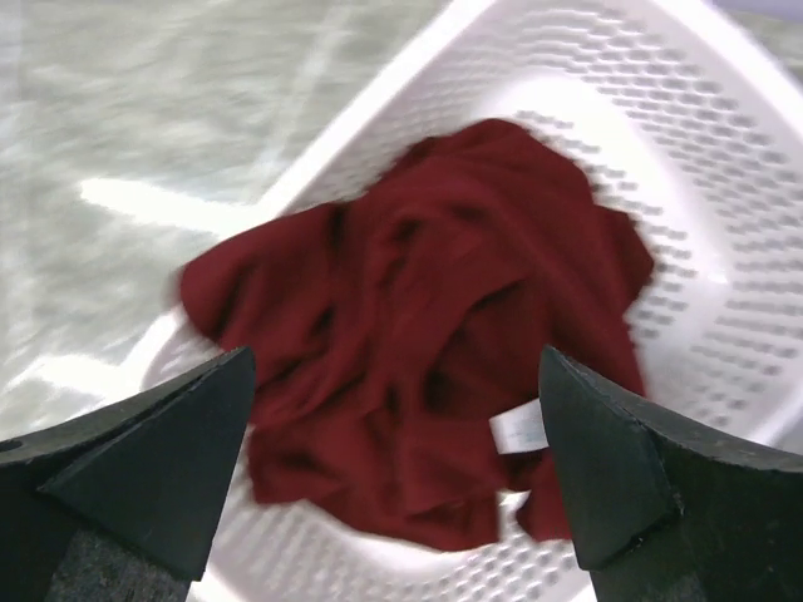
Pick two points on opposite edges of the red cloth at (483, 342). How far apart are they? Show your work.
Real size ≈ 23.5 cm
Edges: (253, 428), (645, 283)
Size in the image = √((645 - 253)² + (428 - 283)²) = 418 px
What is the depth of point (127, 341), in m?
0.324
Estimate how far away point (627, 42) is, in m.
0.239
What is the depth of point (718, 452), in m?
0.072
